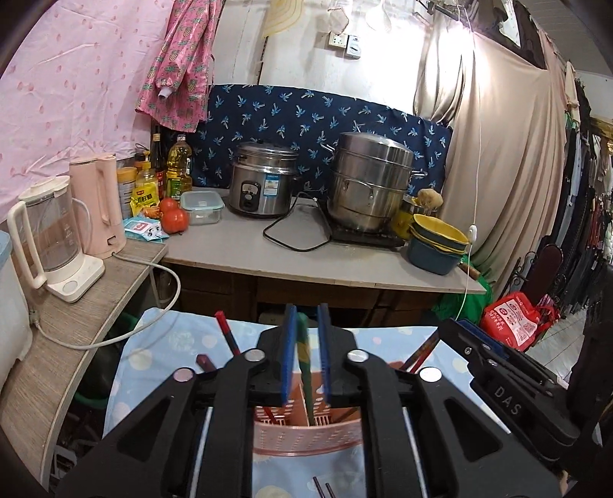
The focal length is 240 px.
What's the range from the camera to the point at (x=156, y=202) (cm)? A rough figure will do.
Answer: 67 centimetres
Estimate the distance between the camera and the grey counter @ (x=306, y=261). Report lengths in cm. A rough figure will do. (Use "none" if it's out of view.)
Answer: 65 centimetres
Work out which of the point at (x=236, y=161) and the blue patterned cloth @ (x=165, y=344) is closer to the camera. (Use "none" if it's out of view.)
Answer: the blue patterned cloth @ (x=165, y=344)
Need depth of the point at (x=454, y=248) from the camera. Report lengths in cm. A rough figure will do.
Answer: 65 centimetres
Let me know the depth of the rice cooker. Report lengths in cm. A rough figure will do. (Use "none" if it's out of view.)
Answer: 76 centimetres
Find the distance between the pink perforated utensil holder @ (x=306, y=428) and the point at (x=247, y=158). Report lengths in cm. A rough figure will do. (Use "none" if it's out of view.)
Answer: 77 centimetres
